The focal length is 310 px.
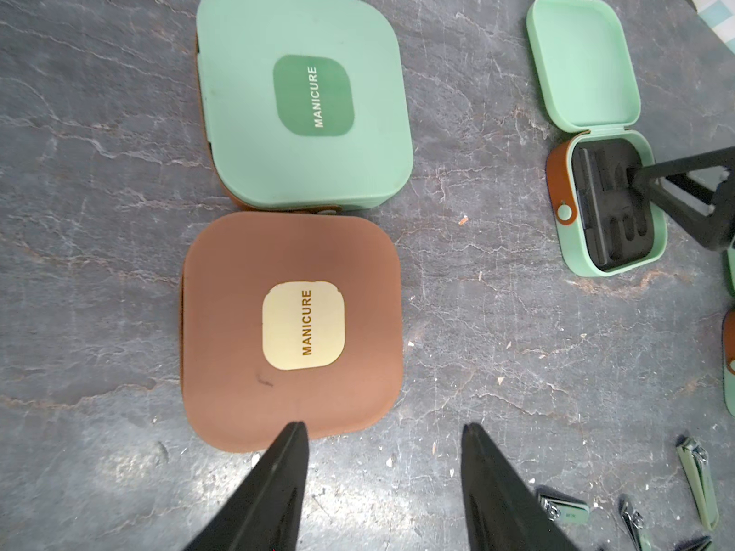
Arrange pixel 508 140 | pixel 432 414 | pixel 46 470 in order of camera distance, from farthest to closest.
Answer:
1. pixel 508 140
2. pixel 432 414
3. pixel 46 470

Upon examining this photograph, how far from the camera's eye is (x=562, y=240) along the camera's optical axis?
0.808 ft

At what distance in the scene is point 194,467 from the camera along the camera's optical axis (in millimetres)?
163

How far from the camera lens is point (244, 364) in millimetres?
146

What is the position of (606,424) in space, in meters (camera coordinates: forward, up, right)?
(0.252, -0.117, 0.200)

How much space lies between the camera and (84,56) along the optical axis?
0.156 metres

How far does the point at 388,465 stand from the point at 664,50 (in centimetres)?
45.9

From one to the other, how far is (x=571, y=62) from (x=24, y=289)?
0.382m

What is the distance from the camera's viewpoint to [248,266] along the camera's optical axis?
148 millimetres

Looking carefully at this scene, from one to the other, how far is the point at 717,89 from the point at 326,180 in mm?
479

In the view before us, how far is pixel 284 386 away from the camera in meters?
0.151

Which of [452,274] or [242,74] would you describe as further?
[452,274]

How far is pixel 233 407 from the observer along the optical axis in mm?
144

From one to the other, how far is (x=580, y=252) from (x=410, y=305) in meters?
0.144

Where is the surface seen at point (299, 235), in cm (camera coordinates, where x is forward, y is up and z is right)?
(15.6, 1.9, -3.4)

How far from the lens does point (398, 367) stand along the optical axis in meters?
0.169

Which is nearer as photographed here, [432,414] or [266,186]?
[266,186]

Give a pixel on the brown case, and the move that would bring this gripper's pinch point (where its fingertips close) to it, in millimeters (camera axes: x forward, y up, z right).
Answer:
[292,328], offset (57, 24, -41)
